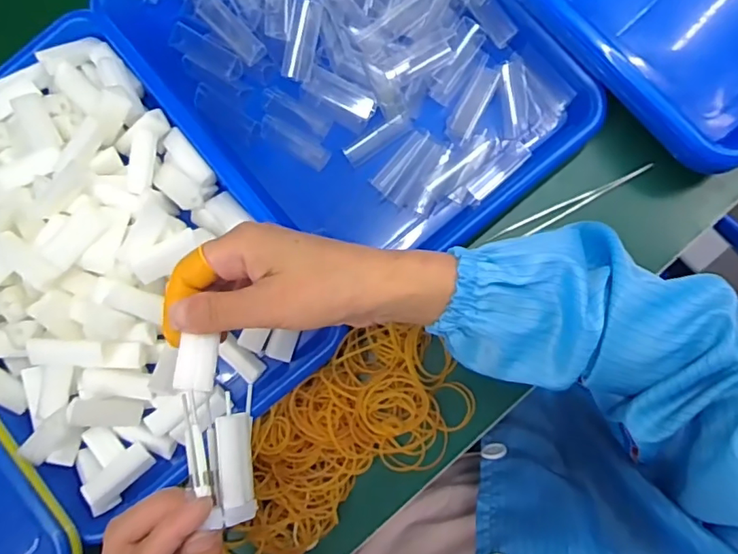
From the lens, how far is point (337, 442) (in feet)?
1.16

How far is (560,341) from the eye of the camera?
0.924 feet

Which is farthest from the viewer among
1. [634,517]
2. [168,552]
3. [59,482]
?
[59,482]

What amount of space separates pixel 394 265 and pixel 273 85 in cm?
21.1

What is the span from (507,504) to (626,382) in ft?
0.37

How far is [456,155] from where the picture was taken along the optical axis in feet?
1.25

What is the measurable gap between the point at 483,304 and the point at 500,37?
221mm

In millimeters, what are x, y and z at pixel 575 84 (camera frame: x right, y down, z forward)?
(148, -138, 378)

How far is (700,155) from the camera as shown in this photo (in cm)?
35.5

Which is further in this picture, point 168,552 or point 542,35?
point 542,35

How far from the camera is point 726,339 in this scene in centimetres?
26.5

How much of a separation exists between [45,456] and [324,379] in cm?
19.6

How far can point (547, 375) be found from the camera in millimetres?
286

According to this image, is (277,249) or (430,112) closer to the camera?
(277,249)

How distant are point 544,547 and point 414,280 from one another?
0.16 meters

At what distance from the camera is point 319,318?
0.27m

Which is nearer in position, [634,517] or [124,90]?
[634,517]

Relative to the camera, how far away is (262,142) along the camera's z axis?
394 mm

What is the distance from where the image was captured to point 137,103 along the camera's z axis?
1.252ft

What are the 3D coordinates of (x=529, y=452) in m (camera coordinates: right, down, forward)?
(0.125, 0.136, 0.409)

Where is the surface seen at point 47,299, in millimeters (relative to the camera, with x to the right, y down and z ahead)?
(-218, 15, 356)

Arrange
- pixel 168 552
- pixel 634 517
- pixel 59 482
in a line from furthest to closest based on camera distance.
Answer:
1. pixel 59 482
2. pixel 634 517
3. pixel 168 552

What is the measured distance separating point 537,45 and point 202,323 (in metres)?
0.30
